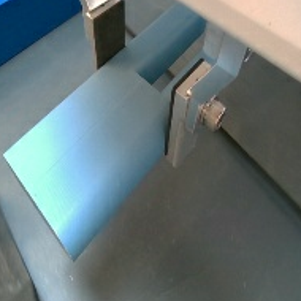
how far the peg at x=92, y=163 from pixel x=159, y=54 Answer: 7.3 centimeters
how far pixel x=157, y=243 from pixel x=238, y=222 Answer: 7.4 centimeters
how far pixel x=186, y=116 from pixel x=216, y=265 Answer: 12.7 centimeters
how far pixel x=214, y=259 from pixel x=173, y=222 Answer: 4.0 centimeters
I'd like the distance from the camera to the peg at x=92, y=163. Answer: 11.6 centimeters
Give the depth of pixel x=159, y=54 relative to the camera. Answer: 15.8 centimeters
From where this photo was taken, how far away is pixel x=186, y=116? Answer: 11.6 centimeters
